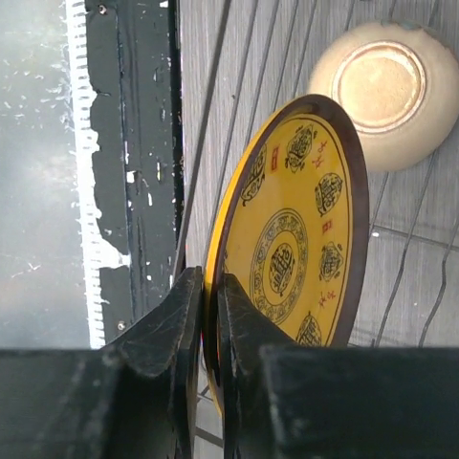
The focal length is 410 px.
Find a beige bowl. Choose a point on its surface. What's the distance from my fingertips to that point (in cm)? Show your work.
Where the fingertips would meet: pixel (208, 277), depth ≈ 14.9 cm
Beige bowl: pixel (388, 72), depth ≈ 26.7 cm
Ahead = object depth - fingertip depth = 26.7 - 14.9 = 11.8 cm
Right of the fingertips ≈ 11.4 cm
Down from the fingertips ≈ -12.0 cm
Straight-line distance = √(ahead² + right² + down²) = √(11.8² + 11.4² + (-12.0)²) = 20.3 cm
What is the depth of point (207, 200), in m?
0.428
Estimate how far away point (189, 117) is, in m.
0.420
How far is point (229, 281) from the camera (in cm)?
12.5
